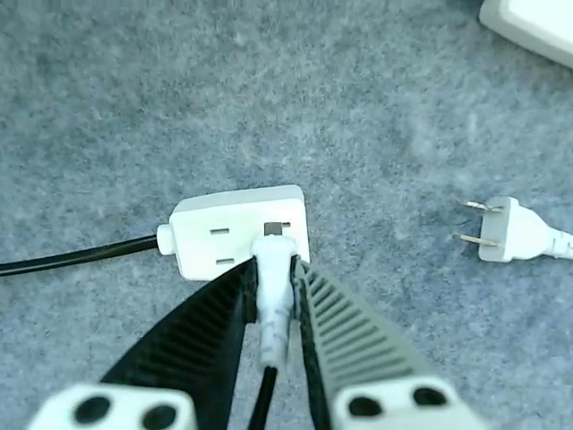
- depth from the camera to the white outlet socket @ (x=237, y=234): 5in
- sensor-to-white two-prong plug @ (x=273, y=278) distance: 5in
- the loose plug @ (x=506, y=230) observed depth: 6in
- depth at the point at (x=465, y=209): 6in
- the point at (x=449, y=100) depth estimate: 5in
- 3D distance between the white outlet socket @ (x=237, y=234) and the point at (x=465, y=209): 3in
